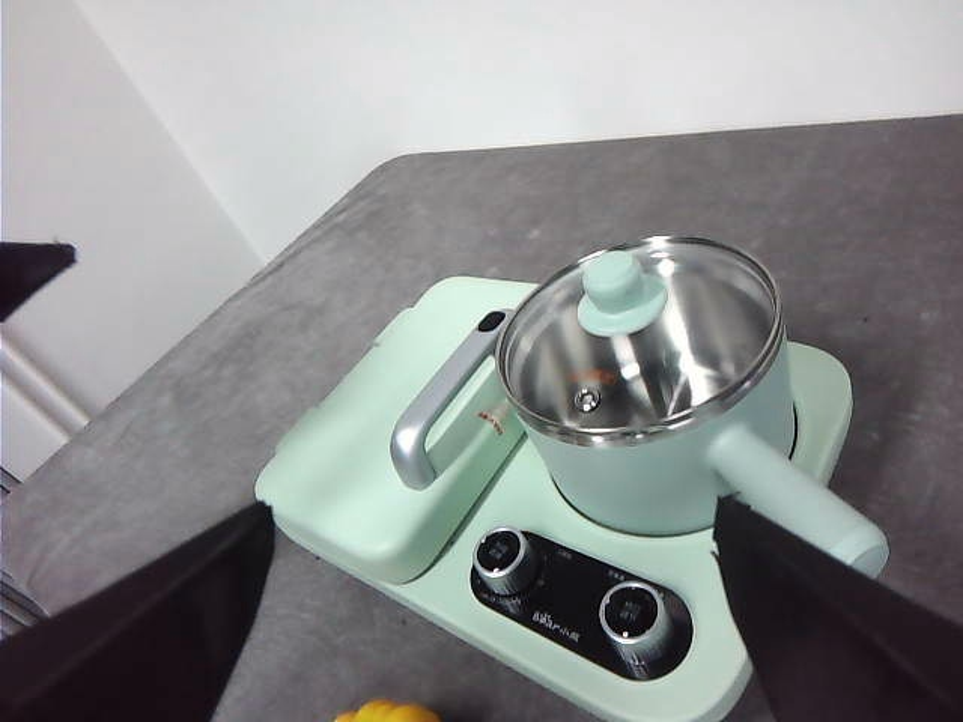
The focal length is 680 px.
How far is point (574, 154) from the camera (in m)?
0.877
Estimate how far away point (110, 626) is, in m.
0.080
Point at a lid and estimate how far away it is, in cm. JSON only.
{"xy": [647, 337], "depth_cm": 37.0}
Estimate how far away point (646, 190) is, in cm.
74.8
